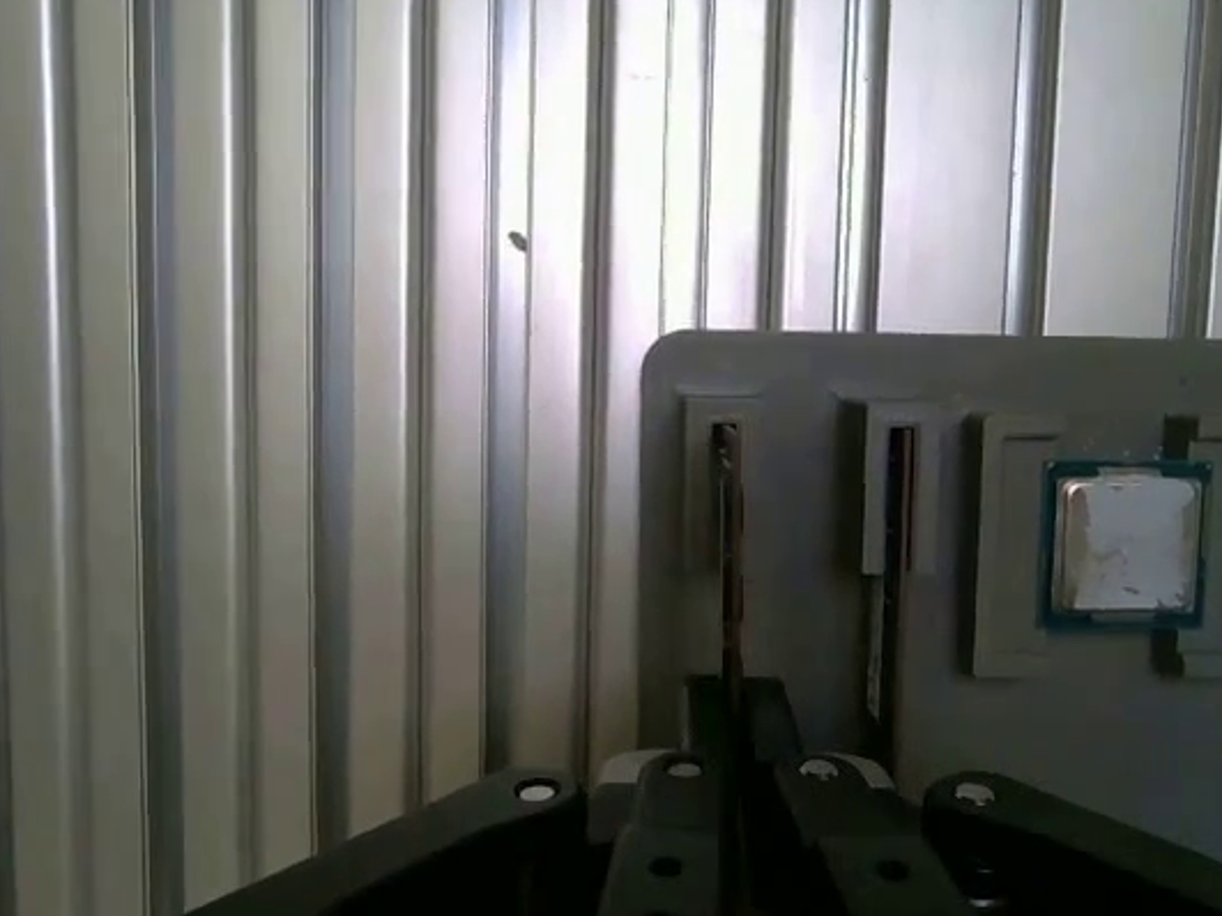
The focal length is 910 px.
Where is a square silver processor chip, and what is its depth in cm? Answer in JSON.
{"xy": [1126, 555], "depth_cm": 19.3}
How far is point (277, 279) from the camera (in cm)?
20.4
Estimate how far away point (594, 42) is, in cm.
20.1
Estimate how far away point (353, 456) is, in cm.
20.8
